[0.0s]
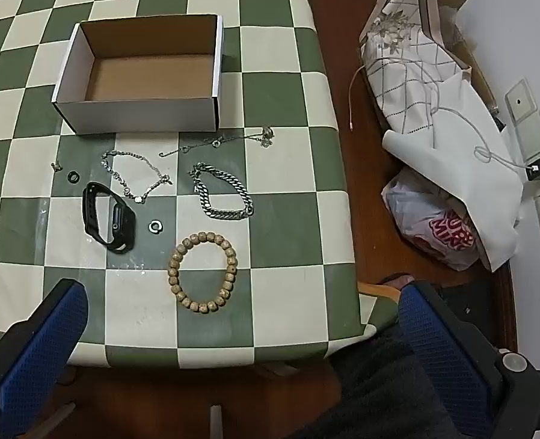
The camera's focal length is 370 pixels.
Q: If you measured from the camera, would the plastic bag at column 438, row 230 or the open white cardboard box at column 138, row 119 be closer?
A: open white cardboard box
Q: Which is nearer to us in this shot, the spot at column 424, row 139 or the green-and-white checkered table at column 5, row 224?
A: green-and-white checkered table at column 5, row 224
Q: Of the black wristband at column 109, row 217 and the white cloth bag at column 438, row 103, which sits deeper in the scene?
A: white cloth bag
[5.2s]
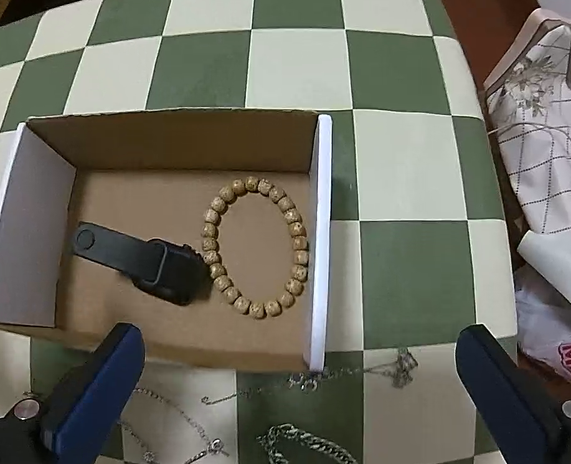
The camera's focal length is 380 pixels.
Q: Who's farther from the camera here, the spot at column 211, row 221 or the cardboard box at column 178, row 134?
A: spot at column 211, row 221
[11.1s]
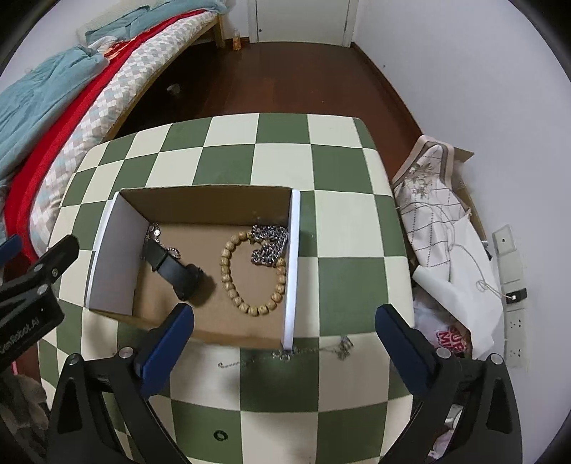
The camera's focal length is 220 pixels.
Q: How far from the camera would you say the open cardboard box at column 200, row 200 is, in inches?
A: 7.5
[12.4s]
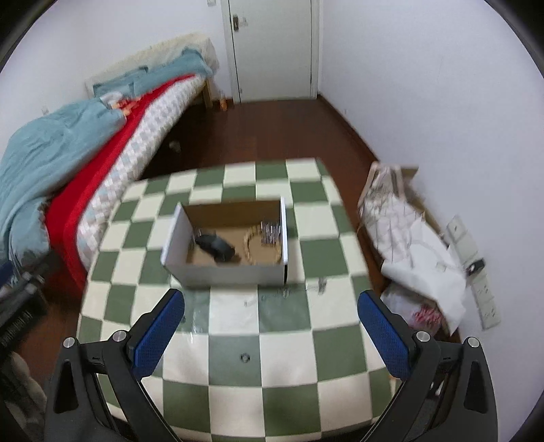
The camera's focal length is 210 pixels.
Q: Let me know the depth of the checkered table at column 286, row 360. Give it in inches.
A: 10.0
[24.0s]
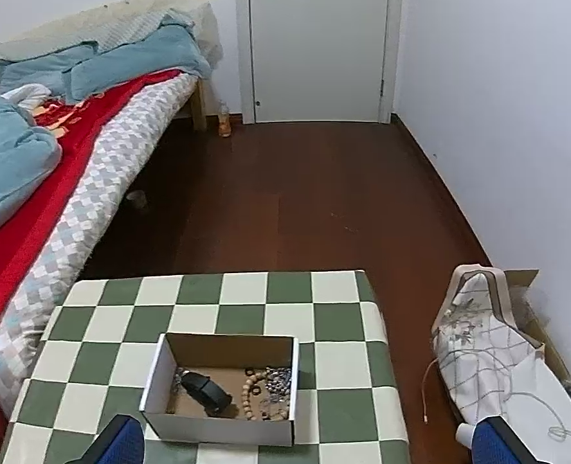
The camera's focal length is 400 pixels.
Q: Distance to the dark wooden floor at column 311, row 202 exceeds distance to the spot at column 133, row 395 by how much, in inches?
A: 48.3
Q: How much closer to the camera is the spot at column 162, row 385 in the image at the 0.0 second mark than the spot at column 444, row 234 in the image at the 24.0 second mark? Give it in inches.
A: 31.4
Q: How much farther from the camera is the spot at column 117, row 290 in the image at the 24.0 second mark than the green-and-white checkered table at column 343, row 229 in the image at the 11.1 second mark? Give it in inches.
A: 17.2
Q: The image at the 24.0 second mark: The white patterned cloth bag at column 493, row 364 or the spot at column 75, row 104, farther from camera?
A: spot at column 75, row 104
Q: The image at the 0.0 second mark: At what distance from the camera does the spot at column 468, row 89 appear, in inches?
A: 30.6
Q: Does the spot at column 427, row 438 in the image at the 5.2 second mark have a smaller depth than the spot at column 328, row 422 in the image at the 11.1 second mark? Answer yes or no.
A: No
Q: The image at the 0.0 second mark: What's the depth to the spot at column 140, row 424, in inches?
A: 28.0
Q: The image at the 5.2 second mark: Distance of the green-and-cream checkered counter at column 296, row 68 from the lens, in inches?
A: 10.6
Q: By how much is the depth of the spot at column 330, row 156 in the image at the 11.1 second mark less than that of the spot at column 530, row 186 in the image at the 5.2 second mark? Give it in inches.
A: 10.3
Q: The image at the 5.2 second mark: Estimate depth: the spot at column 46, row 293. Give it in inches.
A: 8.6
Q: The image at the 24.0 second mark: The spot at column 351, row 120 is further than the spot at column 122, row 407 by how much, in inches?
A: 80.4
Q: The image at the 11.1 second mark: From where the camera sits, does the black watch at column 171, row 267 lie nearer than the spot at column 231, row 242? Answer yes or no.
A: Yes
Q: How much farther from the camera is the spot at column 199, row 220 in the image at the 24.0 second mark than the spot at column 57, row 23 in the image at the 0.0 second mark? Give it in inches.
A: 47.2
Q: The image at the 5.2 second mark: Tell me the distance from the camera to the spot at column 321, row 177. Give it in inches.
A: 6.8
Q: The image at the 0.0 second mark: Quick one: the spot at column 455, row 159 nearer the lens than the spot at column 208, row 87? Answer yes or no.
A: No
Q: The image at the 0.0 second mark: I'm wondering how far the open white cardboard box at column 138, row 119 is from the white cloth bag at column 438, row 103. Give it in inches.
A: 26.1
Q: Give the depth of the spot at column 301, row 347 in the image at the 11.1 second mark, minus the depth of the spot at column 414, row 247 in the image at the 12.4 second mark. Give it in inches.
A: -16.7
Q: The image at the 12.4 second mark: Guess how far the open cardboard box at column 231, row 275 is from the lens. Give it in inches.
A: 11.6
